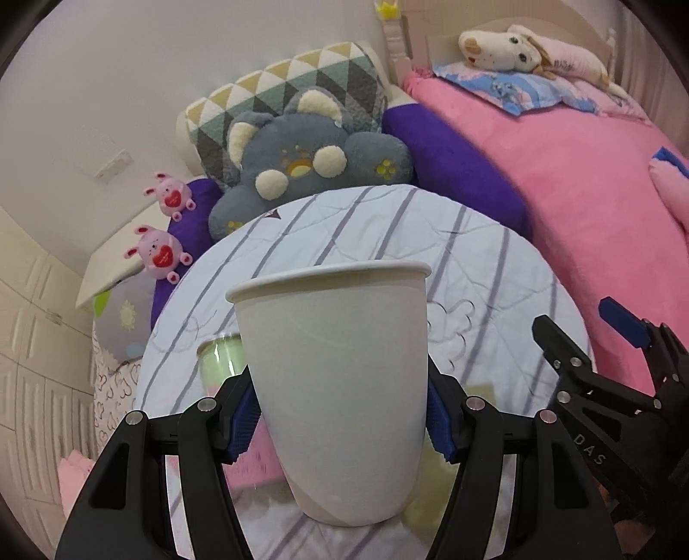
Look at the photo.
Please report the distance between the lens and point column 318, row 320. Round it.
3 inches

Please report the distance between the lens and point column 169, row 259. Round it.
21 inches

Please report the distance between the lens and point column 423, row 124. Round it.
24 inches

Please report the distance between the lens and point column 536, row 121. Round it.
21 inches

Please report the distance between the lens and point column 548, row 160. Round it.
18 inches

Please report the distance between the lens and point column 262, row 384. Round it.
3 inches

